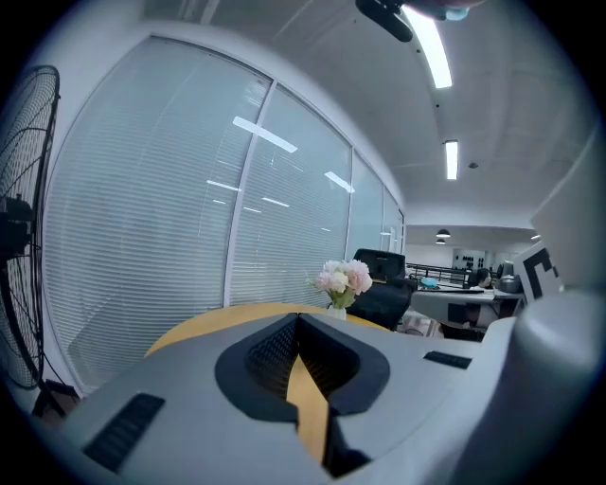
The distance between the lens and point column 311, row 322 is 9.1cm.
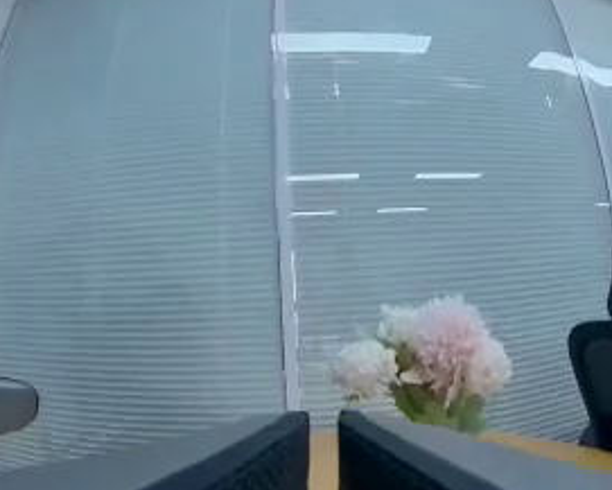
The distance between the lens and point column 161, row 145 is 93.3cm.
